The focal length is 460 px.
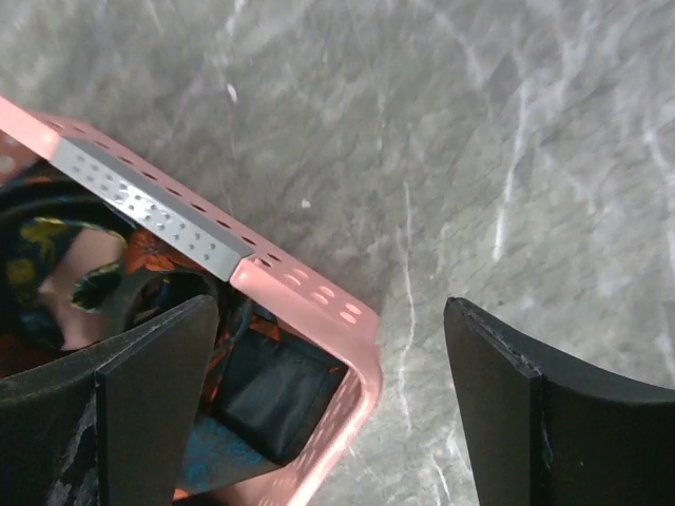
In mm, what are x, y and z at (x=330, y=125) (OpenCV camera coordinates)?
(-3, -63, 225)

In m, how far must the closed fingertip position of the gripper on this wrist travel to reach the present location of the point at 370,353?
0.024

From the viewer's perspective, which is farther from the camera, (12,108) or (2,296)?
(2,296)

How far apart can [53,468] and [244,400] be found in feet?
0.551

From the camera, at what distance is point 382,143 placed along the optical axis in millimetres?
222

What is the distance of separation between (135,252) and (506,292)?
0.171 meters

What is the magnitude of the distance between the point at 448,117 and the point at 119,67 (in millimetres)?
173

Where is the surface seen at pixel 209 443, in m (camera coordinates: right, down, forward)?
(-0.062, 0.092, 0.222)

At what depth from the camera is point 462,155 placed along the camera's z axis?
0.709 feet

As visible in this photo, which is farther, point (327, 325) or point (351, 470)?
point (351, 470)

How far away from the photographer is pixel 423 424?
0.793ft

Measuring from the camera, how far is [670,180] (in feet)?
0.658

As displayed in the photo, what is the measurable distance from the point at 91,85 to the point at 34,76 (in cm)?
3.5

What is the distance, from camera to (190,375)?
12.8 centimetres

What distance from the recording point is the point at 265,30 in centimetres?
22.4

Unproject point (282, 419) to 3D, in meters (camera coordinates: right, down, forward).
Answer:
(-0.027, 0.081, 0.225)

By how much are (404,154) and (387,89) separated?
3.2 centimetres

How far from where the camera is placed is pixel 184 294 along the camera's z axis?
20.5 cm

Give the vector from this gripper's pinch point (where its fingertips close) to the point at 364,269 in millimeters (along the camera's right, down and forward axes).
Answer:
(16, -10, 85)

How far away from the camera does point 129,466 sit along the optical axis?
9.3 cm

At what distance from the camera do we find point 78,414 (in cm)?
7.5

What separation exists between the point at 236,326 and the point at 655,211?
196 mm

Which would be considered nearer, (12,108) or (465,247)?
(12,108)

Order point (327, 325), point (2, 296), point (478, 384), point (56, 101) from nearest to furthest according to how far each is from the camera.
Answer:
point (478, 384)
point (327, 325)
point (2, 296)
point (56, 101)

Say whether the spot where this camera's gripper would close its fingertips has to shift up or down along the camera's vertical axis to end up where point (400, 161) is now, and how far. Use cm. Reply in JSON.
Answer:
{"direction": "up", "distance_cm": 6.2}

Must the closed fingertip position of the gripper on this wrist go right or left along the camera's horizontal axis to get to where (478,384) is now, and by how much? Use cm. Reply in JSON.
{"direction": "right", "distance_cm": 3.7}

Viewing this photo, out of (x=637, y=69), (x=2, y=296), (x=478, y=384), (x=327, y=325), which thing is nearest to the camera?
(x=478, y=384)
